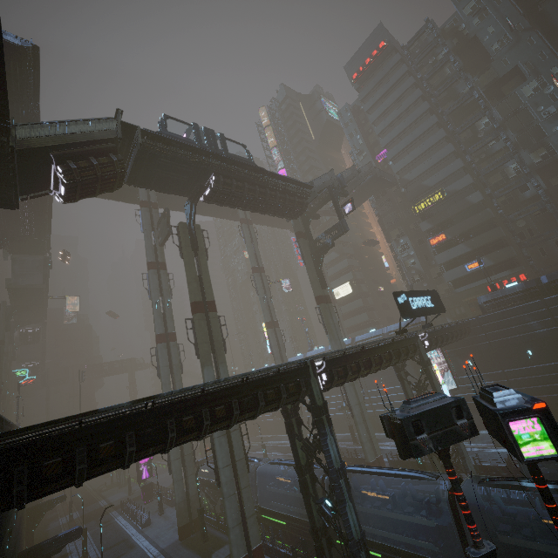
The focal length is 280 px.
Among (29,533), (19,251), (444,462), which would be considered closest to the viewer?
(444,462)

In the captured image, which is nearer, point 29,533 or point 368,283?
point 29,533

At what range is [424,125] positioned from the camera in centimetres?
4594

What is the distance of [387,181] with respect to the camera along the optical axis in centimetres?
4859

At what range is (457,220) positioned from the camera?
139 ft

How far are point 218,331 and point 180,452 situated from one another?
46.3 ft

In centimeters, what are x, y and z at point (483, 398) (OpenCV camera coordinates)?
(660, 387, 900)

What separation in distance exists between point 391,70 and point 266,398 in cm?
6130

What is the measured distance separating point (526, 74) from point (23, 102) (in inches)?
2387

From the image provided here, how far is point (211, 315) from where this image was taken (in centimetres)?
2428

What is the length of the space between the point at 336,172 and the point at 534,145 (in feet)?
140

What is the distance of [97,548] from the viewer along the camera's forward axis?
2861cm

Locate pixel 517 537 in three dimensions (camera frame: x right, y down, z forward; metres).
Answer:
(9.65, 10.46, 11.29)

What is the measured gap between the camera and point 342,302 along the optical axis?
6219cm

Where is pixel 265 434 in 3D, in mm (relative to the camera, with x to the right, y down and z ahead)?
(-3009, 34654, 62125)

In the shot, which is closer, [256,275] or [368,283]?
[256,275]

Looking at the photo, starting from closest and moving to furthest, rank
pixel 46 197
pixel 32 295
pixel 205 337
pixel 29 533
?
1. pixel 205 337
2. pixel 29 533
3. pixel 46 197
4. pixel 32 295

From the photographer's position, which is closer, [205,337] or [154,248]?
[205,337]

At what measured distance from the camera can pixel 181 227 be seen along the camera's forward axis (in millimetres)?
26109

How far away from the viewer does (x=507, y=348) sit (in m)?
30.0

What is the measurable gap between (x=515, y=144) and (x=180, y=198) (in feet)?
163

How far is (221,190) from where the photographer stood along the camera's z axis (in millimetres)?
24891

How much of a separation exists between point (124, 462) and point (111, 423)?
4.87 feet
